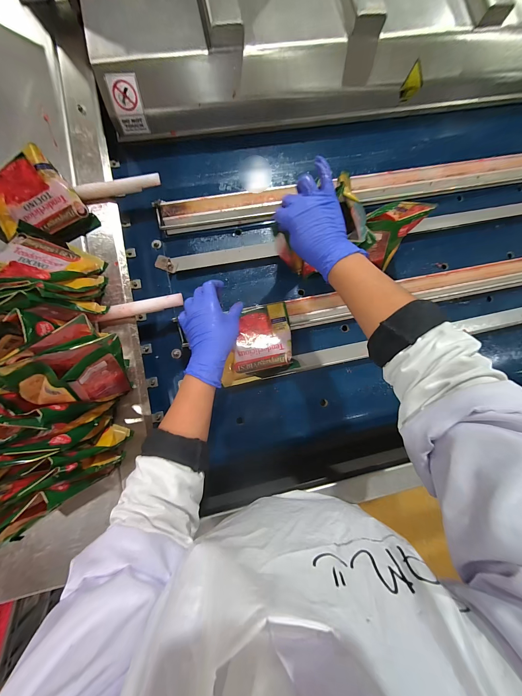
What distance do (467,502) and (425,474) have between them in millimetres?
59

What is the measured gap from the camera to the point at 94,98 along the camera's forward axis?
507mm

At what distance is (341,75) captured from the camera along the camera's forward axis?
19.87 inches

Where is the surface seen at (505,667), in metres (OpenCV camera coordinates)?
(0.114, 0.149, 0.121)

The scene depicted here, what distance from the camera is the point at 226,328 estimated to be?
374 millimetres

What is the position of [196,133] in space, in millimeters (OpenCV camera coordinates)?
(-132, -440, 531)

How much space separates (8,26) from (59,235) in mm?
475

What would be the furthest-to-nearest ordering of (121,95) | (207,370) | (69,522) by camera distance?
(121,95), (69,522), (207,370)

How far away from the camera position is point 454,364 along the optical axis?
24.4 centimetres

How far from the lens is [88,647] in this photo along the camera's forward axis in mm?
174

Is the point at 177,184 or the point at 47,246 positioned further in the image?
the point at 177,184

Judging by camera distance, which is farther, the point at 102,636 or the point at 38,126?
the point at 38,126

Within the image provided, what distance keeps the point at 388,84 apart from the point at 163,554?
86.7 cm

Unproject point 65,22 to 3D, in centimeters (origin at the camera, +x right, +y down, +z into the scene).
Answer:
(-39.6, -65.8, 52.4)

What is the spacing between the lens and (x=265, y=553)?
187mm

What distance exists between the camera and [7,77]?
503mm

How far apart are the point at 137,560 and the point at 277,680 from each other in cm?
15.5

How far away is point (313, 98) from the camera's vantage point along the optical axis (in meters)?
0.524

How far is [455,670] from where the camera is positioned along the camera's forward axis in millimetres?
123

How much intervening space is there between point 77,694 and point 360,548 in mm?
196

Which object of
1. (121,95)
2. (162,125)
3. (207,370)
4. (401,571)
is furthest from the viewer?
(162,125)

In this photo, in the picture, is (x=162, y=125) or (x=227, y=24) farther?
(x=162, y=125)

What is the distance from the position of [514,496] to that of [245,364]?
35.9cm
